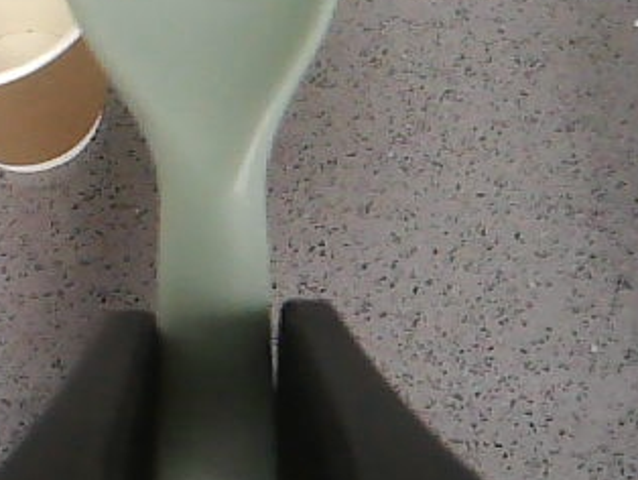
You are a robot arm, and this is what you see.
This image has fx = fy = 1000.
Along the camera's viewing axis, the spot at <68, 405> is 9.3 centimetres out.
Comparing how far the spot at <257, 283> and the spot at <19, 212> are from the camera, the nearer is the spot at <257, 283>.
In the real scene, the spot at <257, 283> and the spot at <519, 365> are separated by 28.3 centimetres, point to point.
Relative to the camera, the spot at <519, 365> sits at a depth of 38.6 centimetres.
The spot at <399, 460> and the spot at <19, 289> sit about 30.5 centimetres from each other.
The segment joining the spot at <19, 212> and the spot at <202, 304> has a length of 28.0 centimetres.
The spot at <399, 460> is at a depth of 8.7 centimetres.
